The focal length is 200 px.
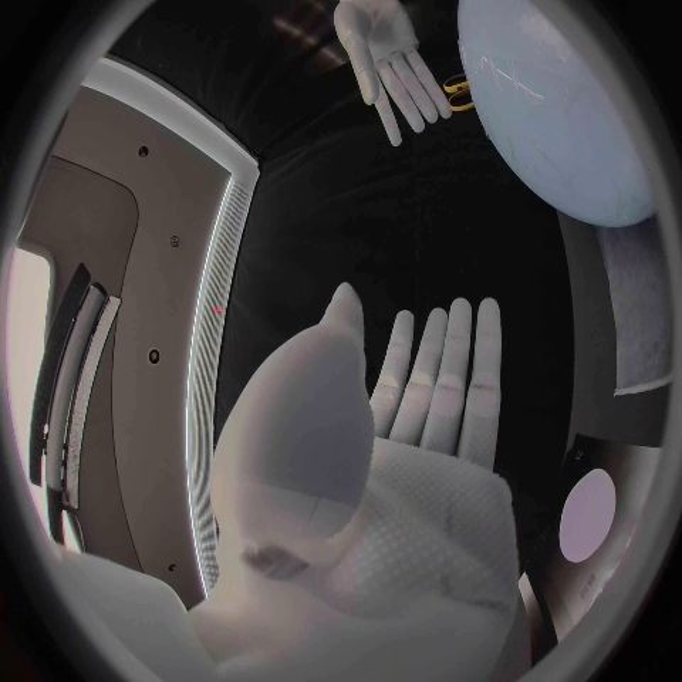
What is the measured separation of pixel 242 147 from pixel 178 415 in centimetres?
168.7

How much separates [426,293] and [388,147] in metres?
0.608

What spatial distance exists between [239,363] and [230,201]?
3.249 ft

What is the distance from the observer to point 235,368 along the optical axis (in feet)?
3.679

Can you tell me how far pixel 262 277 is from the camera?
3.496ft

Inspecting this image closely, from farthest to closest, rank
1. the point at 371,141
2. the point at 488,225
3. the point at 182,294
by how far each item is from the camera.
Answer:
the point at 182,294
the point at 371,141
the point at 488,225

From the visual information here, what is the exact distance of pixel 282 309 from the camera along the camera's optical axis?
0.933 meters

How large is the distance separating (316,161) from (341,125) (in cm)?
23.5

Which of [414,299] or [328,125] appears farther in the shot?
[328,125]

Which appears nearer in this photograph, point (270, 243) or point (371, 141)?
point (371, 141)

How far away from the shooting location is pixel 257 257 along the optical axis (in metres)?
1.124

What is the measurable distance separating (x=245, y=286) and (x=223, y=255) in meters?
0.318

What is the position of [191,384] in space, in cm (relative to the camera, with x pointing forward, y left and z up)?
(108.0, 104.4, -23.5)

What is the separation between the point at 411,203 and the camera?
0.633 m

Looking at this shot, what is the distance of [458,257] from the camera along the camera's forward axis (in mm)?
534

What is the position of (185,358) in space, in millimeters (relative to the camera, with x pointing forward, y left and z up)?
(1044, 1055, -91)

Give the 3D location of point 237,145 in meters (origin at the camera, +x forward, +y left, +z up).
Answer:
(1.092, 0.824, 1.242)

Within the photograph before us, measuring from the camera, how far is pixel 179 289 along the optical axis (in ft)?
3.204

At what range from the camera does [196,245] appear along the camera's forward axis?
3.389 feet

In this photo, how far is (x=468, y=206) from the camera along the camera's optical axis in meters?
0.520

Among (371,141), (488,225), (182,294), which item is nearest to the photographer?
(488,225)

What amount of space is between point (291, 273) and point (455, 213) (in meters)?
0.752

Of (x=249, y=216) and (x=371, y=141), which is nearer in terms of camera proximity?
(x=371, y=141)
